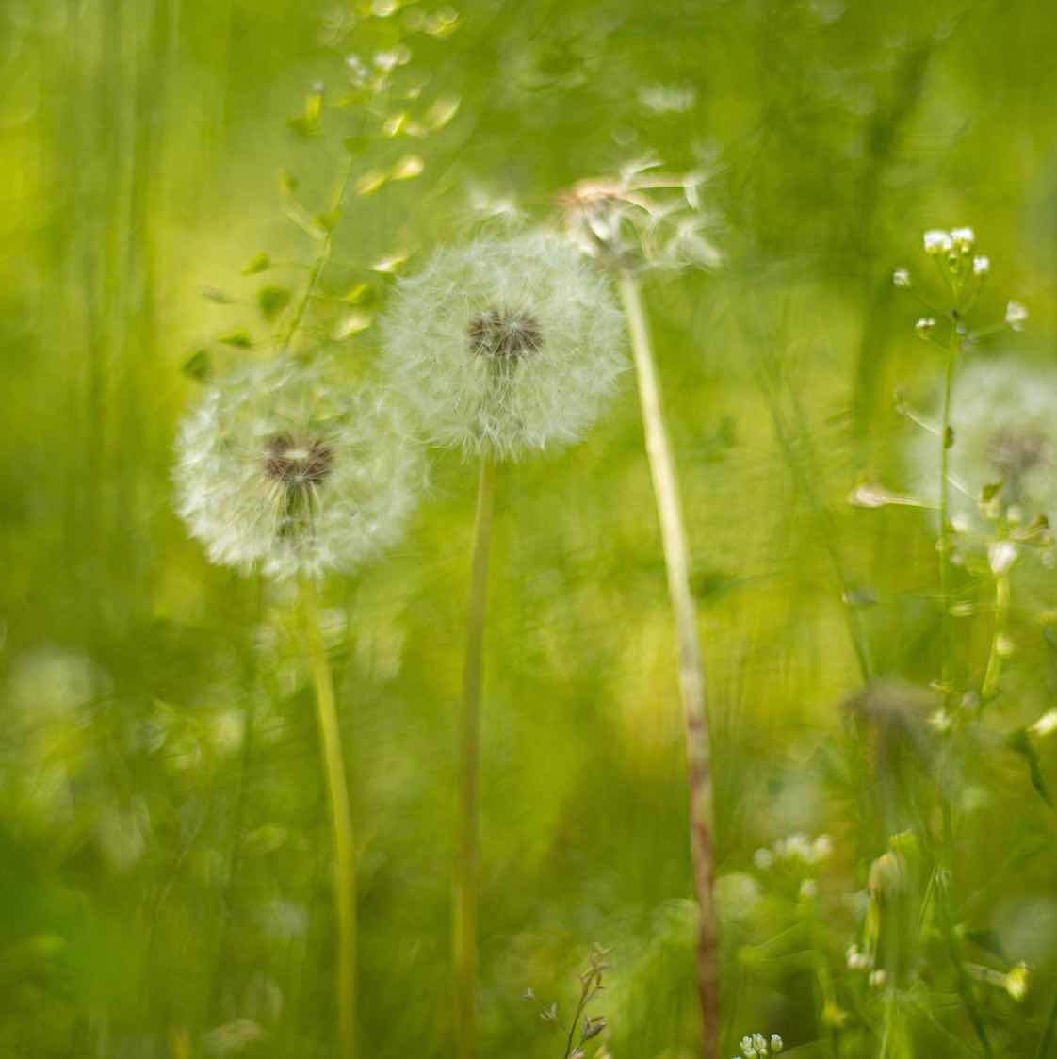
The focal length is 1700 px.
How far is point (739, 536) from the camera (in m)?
0.422
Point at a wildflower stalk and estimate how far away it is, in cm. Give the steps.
Pixel: (944, 504)
Endpoints: (944, 698), (953, 314)
Span in the image = sqrt((953 - 944)^2 + (698 - 314)^2) = 384 px
True span: about 6.3 cm
Distance = focal length * true span / span in the image = 1700 * 6.3 / 384 = 27.9 cm
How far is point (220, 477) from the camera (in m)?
0.319
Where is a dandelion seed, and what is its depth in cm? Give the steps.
Pixel: (293, 471)
Endpoints: (177, 454), (416, 488)
Span in the image = sqrt((416 - 177)^2 + (488 - 454)^2) = 241 px
True span: about 4.5 cm
Distance = focal length * true span / span in the image = 1700 * 4.5 / 241 = 31.7 cm
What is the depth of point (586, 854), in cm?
42.0
